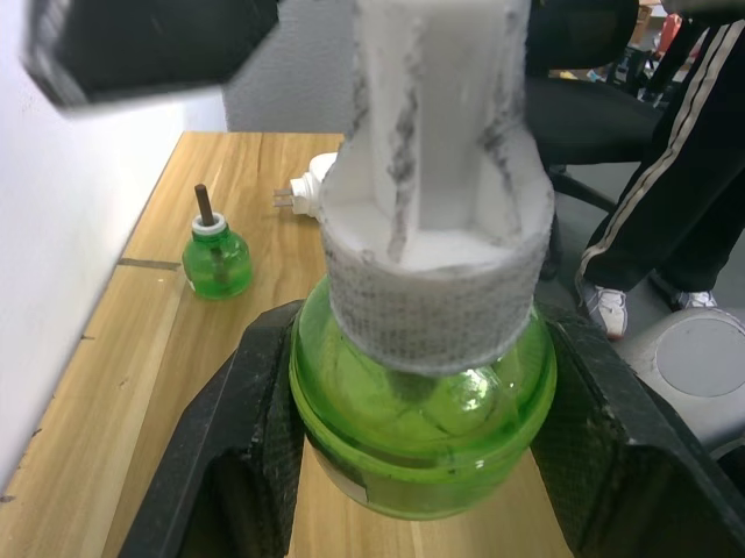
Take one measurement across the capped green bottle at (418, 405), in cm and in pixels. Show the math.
Physical span ≈ 3.7 cm
Edges: (292, 387), (543, 423)
Span in the image = √((543 − 292)² + (423 − 387)²) = 254 px
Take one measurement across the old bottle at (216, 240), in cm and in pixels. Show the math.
Physical span ≈ 3.5 cm
Edges: (186, 246), (240, 236)
Span in the image = √((240 − 186)² + (246 − 236)²) = 55 px
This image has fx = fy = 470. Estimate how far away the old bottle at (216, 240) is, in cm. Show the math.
Depth = focal length × physical span / span in the image = 470 × 3.5 / 55 = 29.9 cm
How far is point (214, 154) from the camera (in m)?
0.48
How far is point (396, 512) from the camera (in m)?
0.07
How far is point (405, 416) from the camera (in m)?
0.06
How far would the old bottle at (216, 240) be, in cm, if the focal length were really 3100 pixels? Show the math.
Depth = focal length × physical span / span in the image = 3100 × 3.5 / 55 = 197.3 cm
